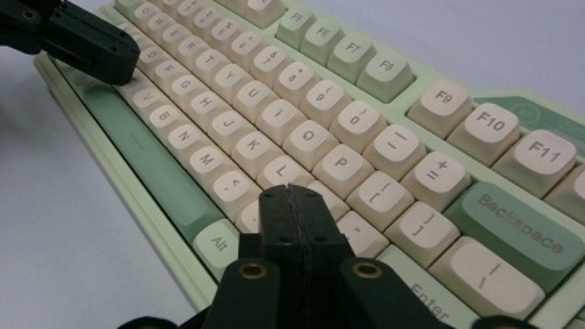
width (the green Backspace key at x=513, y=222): 0.02 m
